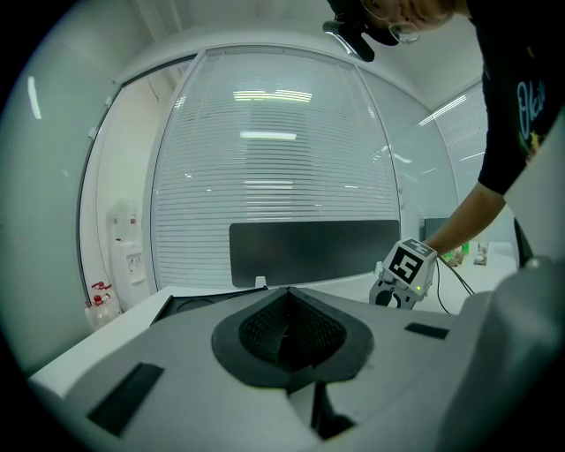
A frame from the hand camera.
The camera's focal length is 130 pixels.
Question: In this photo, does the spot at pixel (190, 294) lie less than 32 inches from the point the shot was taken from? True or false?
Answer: true

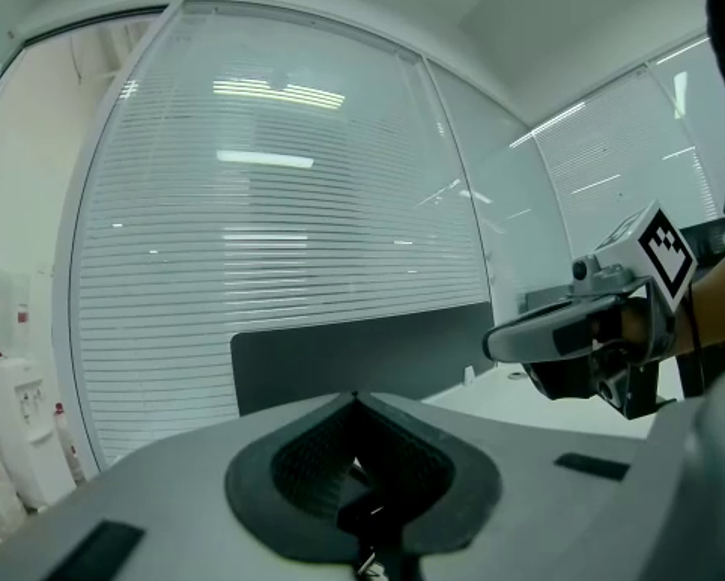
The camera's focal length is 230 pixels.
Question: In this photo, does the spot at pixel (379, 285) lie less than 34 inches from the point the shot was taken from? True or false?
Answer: true

